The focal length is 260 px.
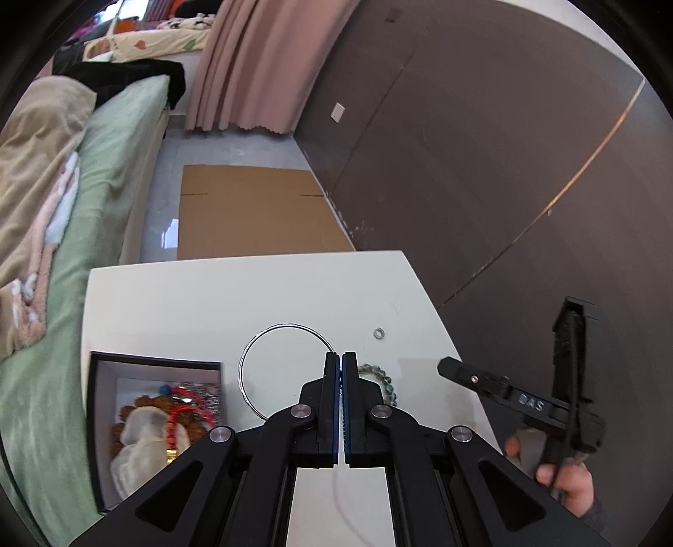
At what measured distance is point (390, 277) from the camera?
36.7 cm

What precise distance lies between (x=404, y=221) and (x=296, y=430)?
2.792ft

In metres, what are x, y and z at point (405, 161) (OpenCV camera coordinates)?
(0.229, -0.449, 0.789)

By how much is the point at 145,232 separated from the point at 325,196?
84.0 centimetres

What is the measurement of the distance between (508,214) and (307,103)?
1386 millimetres

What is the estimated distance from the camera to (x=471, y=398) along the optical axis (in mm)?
299

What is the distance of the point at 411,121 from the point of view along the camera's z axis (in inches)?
28.79

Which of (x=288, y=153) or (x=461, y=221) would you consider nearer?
(x=461, y=221)

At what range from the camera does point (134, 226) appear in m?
0.475

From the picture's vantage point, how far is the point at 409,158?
2.530 ft

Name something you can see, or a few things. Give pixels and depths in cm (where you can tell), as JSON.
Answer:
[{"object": "green sheet", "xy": [97, 189]}, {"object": "white table", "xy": [252, 294], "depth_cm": 26.4}, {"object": "thin silver bangle", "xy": [269, 336]}, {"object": "dark wall", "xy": [504, 147], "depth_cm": 49.5}, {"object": "black jewelry box", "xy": [155, 404], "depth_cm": 14.6}]

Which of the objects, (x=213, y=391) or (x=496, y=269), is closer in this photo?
(x=213, y=391)

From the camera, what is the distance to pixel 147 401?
5.70 inches

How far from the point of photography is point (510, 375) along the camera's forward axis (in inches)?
22.09

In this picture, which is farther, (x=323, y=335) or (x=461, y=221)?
(x=461, y=221)

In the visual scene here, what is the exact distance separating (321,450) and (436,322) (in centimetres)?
32.2

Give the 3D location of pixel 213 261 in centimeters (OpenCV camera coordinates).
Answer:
(-13.9, -3.4, 26.4)

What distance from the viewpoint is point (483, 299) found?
626mm
